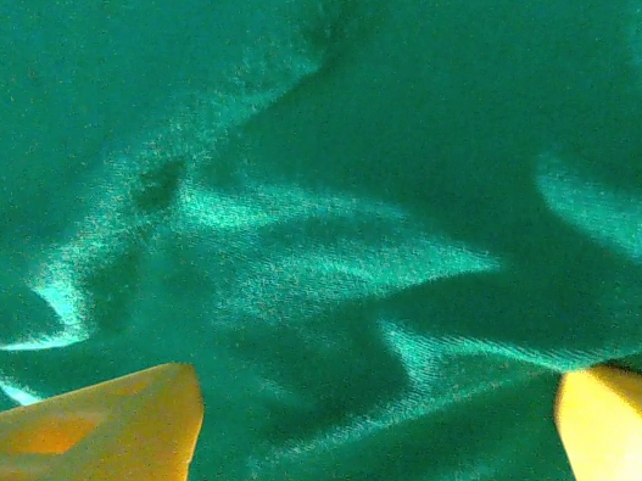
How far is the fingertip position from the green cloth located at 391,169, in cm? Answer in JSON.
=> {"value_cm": 4.2}
